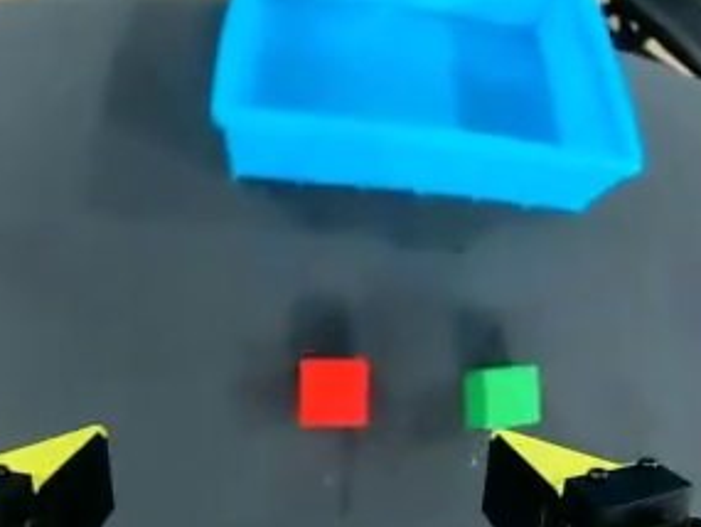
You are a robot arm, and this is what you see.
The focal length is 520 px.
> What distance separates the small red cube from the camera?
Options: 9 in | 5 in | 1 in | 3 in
9 in
